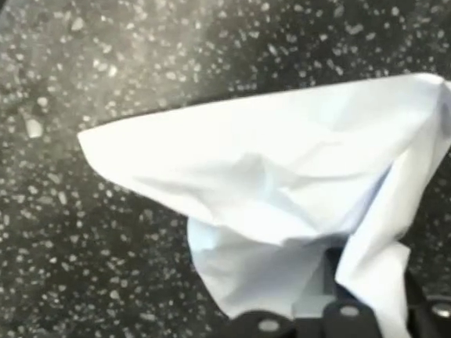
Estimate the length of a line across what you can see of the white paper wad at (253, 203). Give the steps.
True span ≈ 9.1 cm
Endpoints: (100, 175), (405, 232)
Span in the image = √((405 - 100)² + (232 - 175)²) = 310 px
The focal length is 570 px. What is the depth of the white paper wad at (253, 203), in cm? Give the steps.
Distance from the camera = focal length · true span / span in the image = 570 · 9.1 / 310 = 16.7 cm
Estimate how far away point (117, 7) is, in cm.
16.1
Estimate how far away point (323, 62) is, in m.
0.163
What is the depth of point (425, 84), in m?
0.156
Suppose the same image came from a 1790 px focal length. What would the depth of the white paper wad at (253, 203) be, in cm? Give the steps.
Distance from the camera = focal length · true span / span in the image = 1790 · 9.1 / 310 = 52.5 cm
